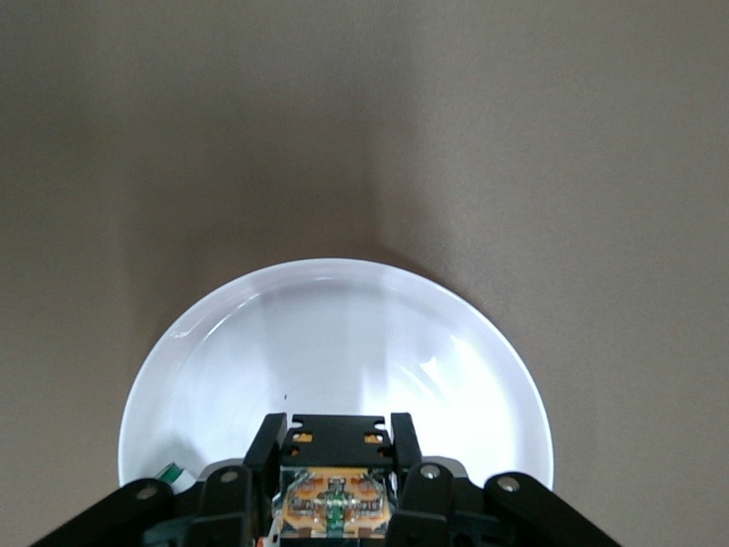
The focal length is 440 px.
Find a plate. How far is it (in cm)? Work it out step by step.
Position in the image: (320, 335)
Opposite edges: (140, 370), (528, 373)
Apparent size = √((528 - 140)² + (373 - 370)²) = 388 px
Actual size ≈ 16.5 cm
Distance = focal length × actual size / apparent size = 440 × 16.5 / 388 = 18.7 cm
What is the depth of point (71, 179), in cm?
19.2
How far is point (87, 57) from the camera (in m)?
0.19
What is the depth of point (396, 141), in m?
0.19
